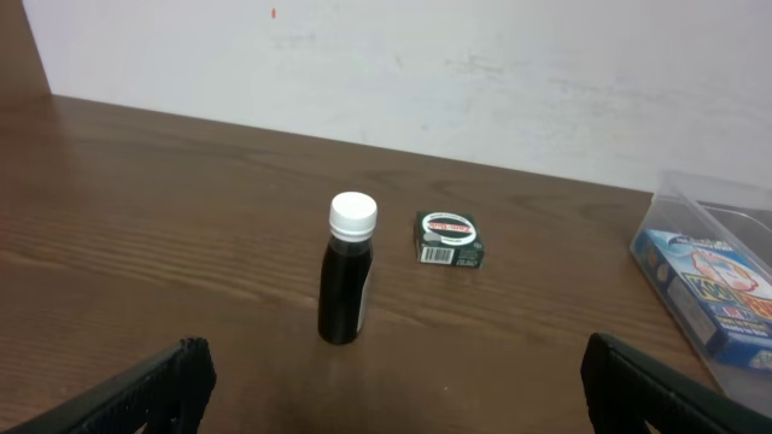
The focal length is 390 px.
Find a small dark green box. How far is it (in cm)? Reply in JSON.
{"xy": [449, 236], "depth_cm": 38.6}
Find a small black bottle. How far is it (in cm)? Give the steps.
Pixel: (348, 283)
Opposite edges: (322, 265), (369, 271)
Span in pixels = sqrt((369 - 322)^2 + (271 - 265)^2) = 47 px
Physical span ≈ 3.2 cm
Distance from the camera = focal length * physical span / span in pixels = 390 * 3.2 / 47 = 26.6 cm
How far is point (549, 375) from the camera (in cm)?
29.8
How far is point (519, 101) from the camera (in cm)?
55.7
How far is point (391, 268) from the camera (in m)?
0.377
